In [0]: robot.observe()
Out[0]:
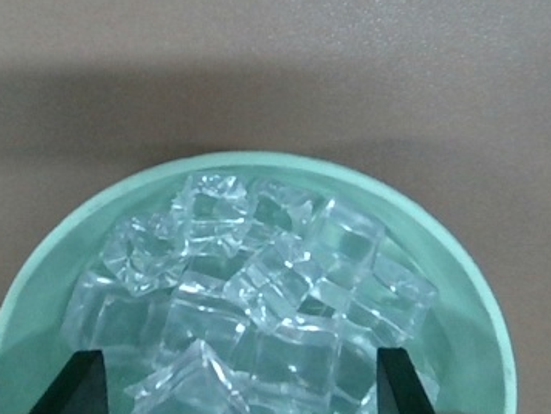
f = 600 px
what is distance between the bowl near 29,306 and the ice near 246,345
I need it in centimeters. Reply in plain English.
I get 6.3 centimetres.
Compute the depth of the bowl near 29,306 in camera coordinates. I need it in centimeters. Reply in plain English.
The bowl near 29,306 sits about 15.9 centimetres away.
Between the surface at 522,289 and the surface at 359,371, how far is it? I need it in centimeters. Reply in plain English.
Straight line: 6.6 centimetres.
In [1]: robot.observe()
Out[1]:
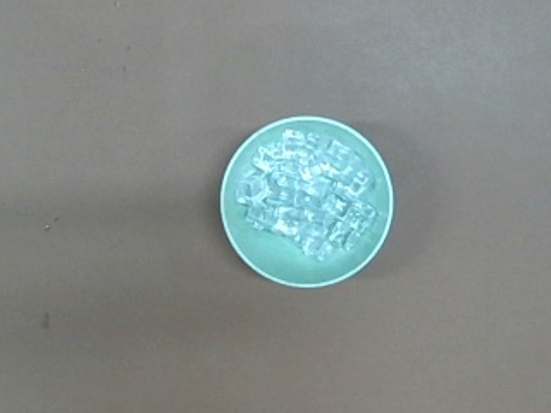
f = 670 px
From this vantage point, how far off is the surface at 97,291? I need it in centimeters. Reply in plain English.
Close to 59.4 centimetres.
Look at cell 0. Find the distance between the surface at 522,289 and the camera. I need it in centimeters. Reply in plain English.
Roughly 20.5 centimetres.
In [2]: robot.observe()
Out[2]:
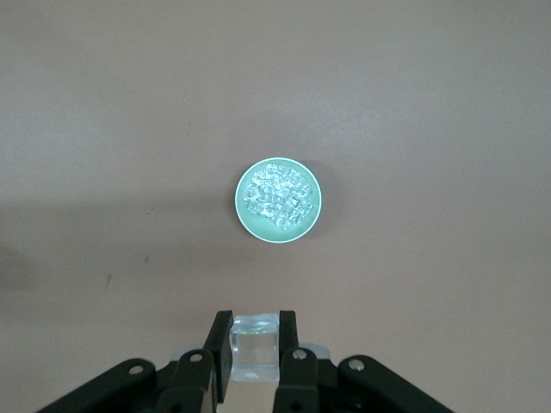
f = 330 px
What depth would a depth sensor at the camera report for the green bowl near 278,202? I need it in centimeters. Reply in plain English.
Approximately 54.8 centimetres.
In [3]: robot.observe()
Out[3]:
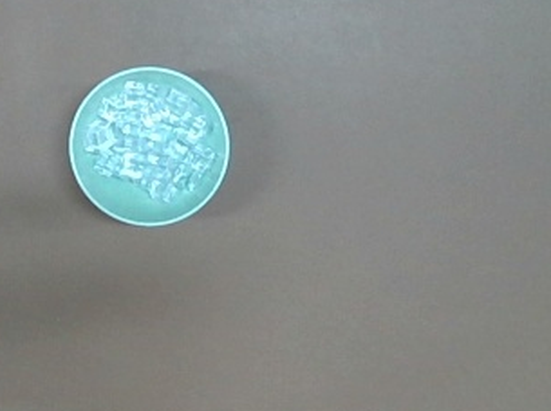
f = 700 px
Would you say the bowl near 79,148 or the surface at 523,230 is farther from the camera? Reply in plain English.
I think the surface at 523,230.
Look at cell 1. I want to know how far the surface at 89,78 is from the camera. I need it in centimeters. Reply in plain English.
56.8 centimetres, roughly.
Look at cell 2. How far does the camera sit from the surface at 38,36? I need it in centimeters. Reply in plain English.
53.5 centimetres.
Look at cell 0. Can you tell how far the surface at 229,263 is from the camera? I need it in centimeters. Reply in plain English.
Approximately 17.7 centimetres.
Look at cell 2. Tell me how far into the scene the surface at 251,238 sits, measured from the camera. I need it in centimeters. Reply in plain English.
58.2 centimetres, roughly.
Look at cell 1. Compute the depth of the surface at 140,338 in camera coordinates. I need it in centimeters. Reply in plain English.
Approximately 59.8 centimetres.
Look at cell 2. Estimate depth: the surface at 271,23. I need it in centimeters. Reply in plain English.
Approximately 52.5 centimetres.
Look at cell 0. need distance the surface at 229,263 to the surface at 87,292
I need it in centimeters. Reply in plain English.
Best guess: 4.2 centimetres.
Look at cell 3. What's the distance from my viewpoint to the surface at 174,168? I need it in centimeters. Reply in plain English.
Approximately 61.1 centimetres.
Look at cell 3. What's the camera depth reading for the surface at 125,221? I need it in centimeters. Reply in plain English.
About 58.9 centimetres from the camera.
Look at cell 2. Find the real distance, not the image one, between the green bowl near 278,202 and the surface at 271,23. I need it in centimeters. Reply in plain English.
~28.5 centimetres
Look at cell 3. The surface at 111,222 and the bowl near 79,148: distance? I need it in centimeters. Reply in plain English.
Estimated: 8.5 centimetres.
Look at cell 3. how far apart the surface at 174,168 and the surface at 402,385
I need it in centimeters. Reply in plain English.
Estimated: 30.7 centimetres.
